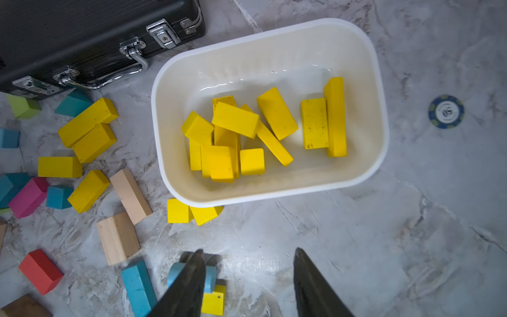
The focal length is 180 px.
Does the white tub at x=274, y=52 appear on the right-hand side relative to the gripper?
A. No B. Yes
B
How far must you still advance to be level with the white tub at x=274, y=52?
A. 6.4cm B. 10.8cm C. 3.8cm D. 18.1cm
D
